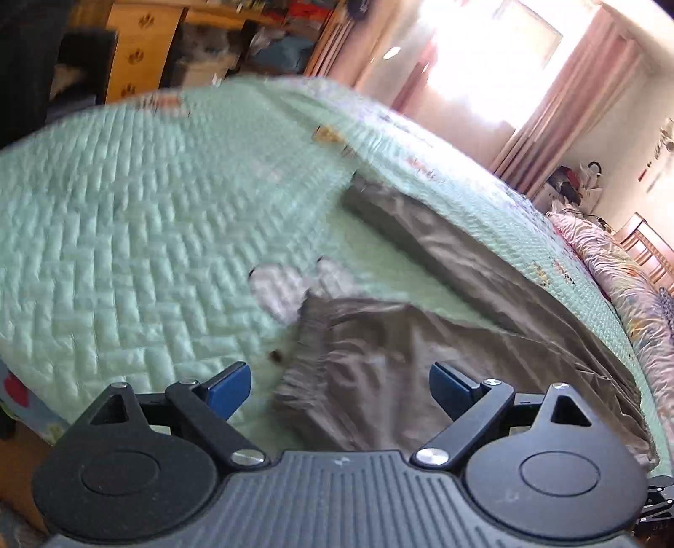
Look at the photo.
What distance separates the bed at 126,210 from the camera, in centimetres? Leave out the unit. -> 21.9
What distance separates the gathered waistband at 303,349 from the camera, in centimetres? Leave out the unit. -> 21.2
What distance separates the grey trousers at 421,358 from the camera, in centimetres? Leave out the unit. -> 24.9
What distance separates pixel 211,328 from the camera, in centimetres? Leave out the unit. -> 19.1
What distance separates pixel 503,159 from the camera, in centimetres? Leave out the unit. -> 223.1
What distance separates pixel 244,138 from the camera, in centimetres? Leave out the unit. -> 42.5
